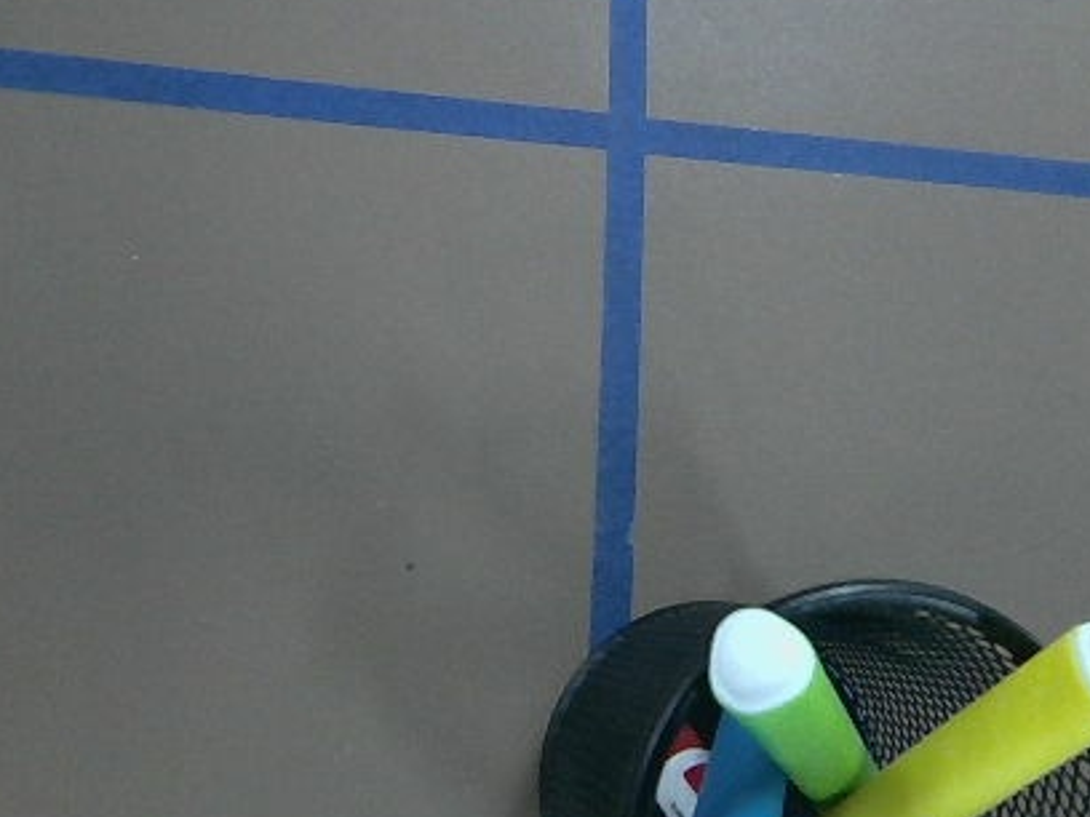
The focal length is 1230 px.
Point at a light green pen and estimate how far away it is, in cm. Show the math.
Location: (773, 690)
Opposite edges: (747, 727), (829, 681)
Apparent span = sqrt((829 - 747)^2 + (727 - 681)^2) = 94 px
Real span: about 1.4 cm
Depth = focal length * real span / apparent span = 1230 * 1.4 / 94 = 18.3 cm
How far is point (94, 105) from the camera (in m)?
0.298
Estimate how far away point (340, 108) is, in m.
0.309
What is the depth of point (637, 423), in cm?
30.7
